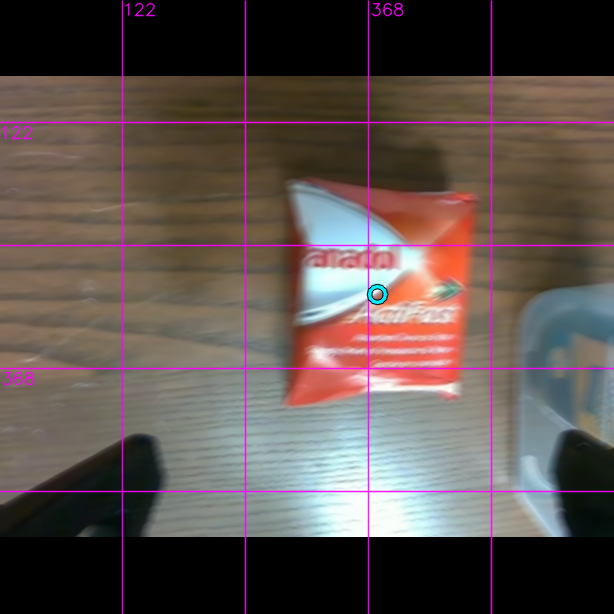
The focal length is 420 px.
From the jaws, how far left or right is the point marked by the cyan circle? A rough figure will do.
Right by 0.01 m

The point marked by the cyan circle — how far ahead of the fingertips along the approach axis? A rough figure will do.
About 0.07 m

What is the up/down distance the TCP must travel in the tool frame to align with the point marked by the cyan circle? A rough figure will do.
Up by 0.01 m

